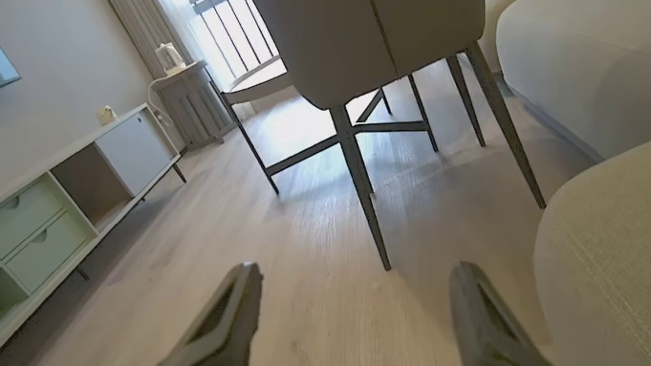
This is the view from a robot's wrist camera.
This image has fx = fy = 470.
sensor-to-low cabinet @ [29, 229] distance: 1.79 metres
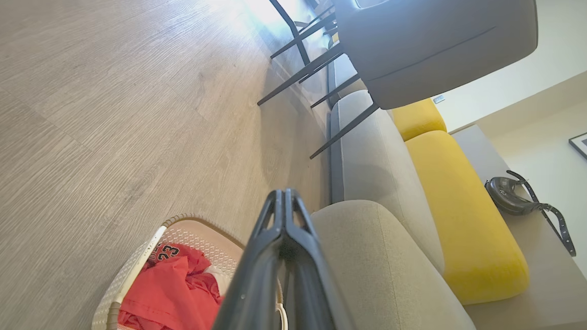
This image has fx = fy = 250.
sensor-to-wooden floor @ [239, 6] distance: 1.39 metres
